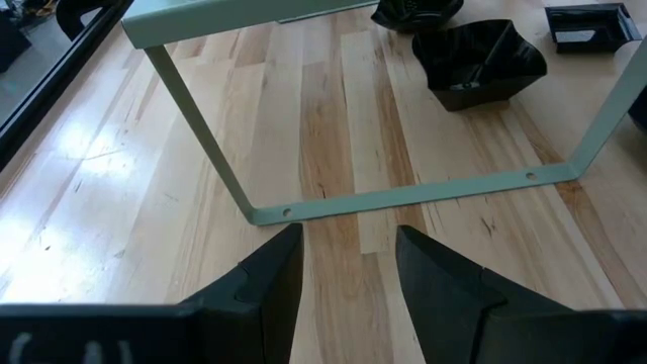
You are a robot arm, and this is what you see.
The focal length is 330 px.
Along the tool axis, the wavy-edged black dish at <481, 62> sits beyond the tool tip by 0.223 m.
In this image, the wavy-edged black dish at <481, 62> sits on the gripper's right.
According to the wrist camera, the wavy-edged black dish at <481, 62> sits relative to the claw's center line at 0.060 m up.
